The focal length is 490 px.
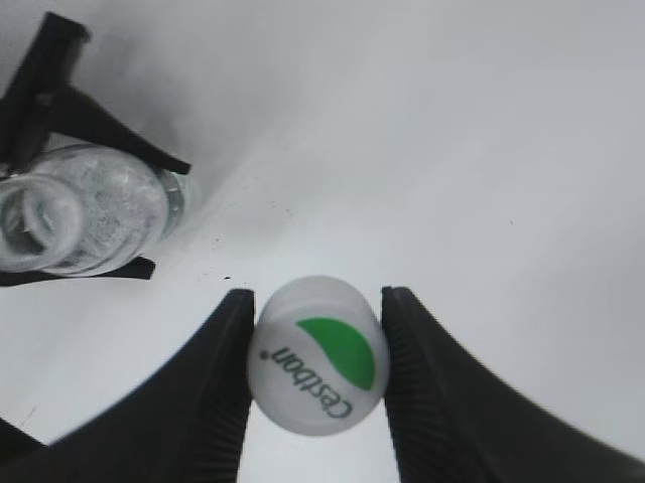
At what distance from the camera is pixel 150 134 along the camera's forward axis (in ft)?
1.06

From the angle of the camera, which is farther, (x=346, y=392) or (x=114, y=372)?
(x=114, y=372)

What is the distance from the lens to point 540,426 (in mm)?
67

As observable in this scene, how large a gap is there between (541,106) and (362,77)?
0.12 metres

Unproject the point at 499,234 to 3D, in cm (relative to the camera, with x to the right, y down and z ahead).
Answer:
(12.1, 0.8, 34.3)

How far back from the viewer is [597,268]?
1.143 feet

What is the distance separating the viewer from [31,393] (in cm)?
33.8

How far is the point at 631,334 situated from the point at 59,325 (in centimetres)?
39.6

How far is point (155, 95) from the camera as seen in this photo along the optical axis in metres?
0.32

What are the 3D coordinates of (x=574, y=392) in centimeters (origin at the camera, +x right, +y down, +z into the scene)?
(17.9, 12.2, 35.7)

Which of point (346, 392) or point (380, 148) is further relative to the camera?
point (380, 148)

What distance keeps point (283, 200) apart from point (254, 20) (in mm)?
117

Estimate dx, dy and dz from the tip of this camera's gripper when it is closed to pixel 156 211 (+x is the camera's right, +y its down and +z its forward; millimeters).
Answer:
(-82, -31, 124)

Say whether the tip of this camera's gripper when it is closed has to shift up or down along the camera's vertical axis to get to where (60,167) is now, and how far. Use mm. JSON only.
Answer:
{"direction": "up", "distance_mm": 48}

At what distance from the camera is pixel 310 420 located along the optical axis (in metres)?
0.10

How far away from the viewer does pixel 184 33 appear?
318mm

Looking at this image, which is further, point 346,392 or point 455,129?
point 455,129

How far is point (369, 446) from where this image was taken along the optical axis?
0.35 metres

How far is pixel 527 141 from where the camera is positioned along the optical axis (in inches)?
13.26

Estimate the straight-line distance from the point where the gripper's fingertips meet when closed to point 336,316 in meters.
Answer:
0.02

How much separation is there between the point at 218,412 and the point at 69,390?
1.033 ft

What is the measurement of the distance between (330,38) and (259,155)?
0.291ft

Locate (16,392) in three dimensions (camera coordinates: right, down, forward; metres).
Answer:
(-0.209, 0.115, 0.338)

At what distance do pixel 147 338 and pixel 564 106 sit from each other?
32.3 centimetres

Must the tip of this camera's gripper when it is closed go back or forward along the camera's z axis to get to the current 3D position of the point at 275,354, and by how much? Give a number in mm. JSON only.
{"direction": "back", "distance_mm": 21}
